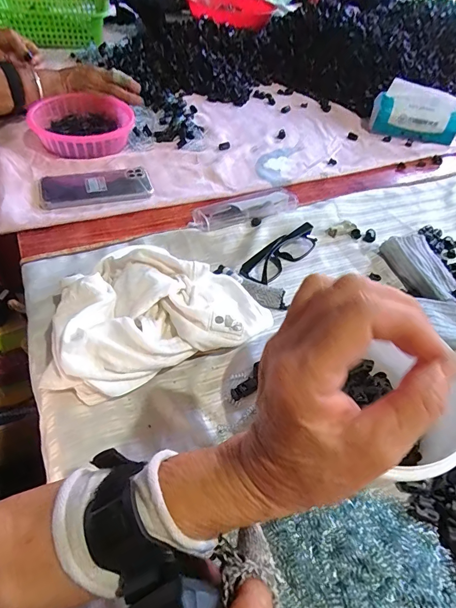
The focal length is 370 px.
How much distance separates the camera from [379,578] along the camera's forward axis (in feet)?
0.841

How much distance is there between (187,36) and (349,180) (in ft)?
2.367

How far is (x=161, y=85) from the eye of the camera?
1006 mm

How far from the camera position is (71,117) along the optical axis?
81.4 centimetres

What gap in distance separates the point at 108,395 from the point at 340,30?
3.749ft

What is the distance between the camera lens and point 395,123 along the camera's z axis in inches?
32.17

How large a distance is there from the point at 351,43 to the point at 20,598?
120.6 centimetres

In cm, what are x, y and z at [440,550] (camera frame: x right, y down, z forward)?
(15.9, 18.7, 27.9)

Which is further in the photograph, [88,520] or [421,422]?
[88,520]

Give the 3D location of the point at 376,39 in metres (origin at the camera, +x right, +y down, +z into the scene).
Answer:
(0.358, -0.640, 0.981)

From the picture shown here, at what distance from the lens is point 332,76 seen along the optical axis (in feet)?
3.248

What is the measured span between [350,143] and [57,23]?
1.339 m

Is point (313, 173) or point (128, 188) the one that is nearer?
point (128, 188)

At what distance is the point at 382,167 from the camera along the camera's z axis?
0.734 metres

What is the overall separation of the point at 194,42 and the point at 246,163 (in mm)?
606

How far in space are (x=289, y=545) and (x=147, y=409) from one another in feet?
0.542

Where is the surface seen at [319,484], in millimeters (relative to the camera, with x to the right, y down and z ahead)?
(40, 81, 164)

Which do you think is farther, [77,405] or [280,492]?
[77,405]

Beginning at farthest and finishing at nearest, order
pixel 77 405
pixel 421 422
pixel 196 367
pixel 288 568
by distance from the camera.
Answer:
1. pixel 196 367
2. pixel 77 405
3. pixel 288 568
4. pixel 421 422

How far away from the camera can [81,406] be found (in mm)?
332

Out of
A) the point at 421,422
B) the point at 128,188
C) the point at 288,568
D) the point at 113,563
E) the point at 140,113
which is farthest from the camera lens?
the point at 140,113

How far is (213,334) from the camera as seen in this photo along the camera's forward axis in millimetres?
367

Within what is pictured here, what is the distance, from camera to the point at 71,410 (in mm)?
329
